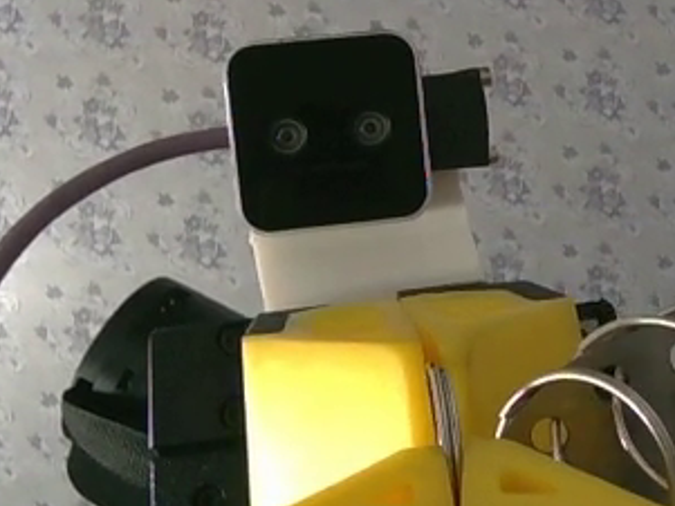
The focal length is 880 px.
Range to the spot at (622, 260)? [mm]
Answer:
Estimated at 755 mm.
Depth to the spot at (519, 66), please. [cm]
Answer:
Depth: 75.1 cm.
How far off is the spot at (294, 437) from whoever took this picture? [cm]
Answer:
It's 11.9 cm away.
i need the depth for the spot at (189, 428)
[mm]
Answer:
Approximately 183 mm.
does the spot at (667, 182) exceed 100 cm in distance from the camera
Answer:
no
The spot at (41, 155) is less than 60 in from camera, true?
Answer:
yes
